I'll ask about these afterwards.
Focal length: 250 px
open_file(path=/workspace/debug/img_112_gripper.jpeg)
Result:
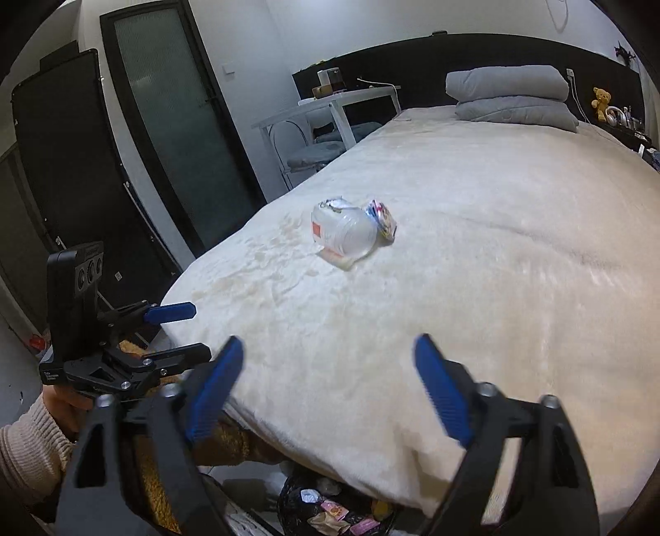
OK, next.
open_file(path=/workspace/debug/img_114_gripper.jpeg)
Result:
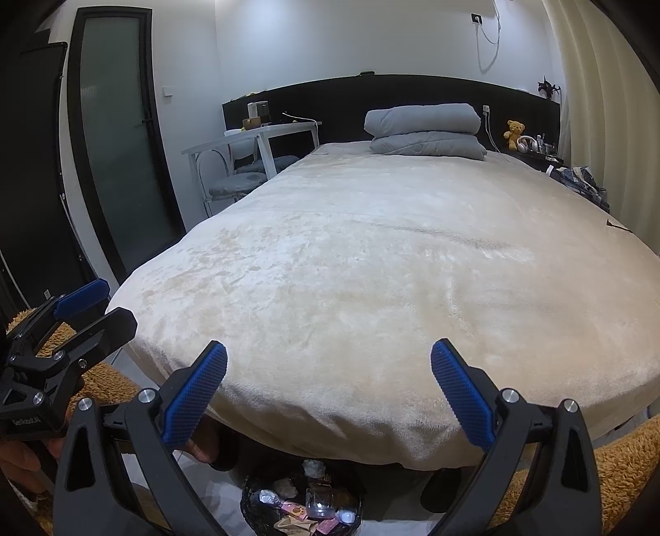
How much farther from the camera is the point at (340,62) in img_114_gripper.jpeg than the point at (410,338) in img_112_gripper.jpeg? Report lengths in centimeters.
129.7
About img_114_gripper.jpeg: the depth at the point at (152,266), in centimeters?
44.5
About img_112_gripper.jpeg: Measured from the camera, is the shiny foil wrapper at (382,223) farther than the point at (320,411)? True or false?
true
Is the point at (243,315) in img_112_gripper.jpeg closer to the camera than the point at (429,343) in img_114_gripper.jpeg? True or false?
false
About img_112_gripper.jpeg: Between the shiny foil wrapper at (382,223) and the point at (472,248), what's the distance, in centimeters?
12.2
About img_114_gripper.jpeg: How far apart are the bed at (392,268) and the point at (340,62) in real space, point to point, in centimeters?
206.5
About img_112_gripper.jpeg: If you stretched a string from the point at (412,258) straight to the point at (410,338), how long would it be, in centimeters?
11.6
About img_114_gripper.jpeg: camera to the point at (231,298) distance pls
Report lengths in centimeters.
33.8
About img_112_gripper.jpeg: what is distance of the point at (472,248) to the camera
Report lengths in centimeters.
28.0
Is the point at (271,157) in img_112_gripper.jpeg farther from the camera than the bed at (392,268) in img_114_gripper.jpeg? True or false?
true
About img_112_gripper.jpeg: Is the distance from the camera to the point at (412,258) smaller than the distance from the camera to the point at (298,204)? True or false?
true
